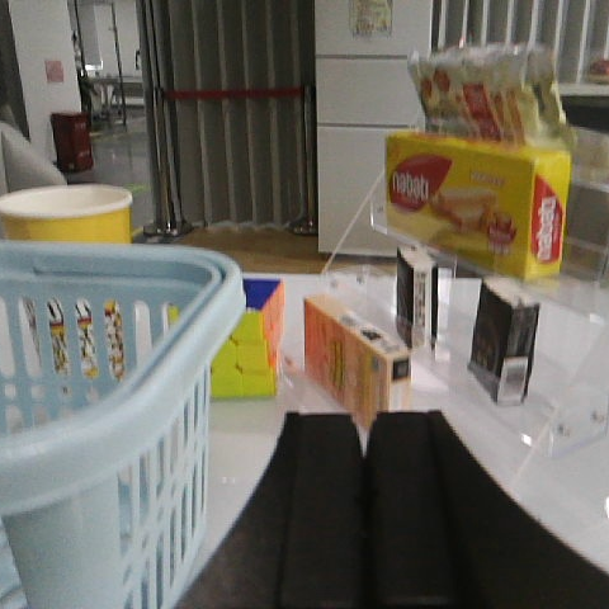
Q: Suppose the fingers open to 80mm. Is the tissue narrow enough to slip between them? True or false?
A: True
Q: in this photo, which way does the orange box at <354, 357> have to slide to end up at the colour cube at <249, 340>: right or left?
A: Left
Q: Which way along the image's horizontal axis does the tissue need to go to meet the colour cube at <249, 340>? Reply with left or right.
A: Left
